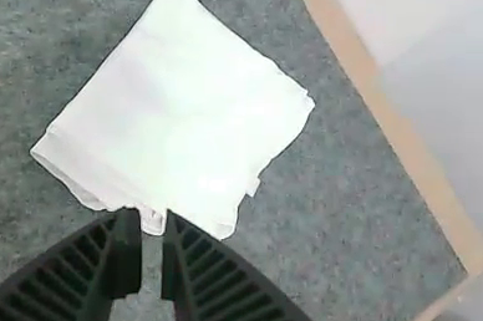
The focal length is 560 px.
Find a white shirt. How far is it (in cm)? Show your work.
Location: (179, 115)
Opposite edges: (99, 67), (255, 191)
Apparent size = sqrt((255 - 99)^2 + (191 - 67)^2) = 199 px
Physical size: about 14.1 cm
Depth = focal length * physical size / apparent size = 560 * 14.1 / 199 = 39.7 cm
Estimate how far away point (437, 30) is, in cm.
46.7
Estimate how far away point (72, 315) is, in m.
0.097
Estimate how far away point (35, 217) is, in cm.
34.9
